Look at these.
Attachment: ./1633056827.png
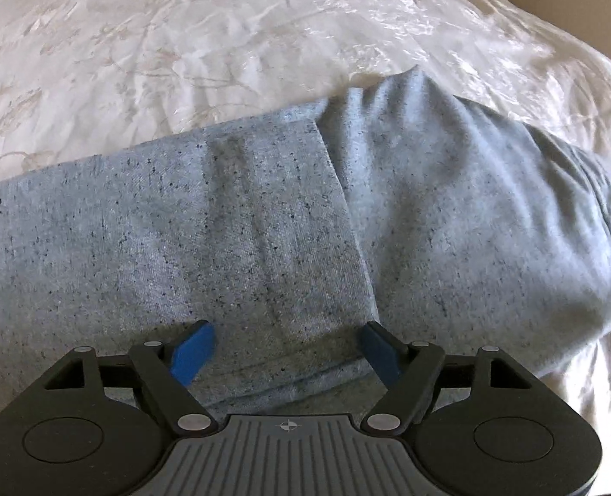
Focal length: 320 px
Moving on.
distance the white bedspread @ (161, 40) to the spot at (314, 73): 0.154 m
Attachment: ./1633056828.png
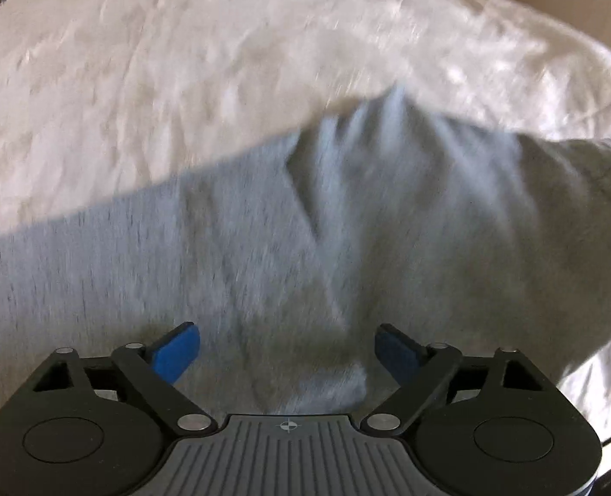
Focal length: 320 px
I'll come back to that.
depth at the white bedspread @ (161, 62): 0.258 m
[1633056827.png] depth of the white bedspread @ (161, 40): 0.236 m
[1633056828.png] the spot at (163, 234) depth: 0.172 m
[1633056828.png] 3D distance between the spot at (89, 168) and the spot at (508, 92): 0.433 m
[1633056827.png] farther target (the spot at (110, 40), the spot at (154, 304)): The spot at (110, 40)
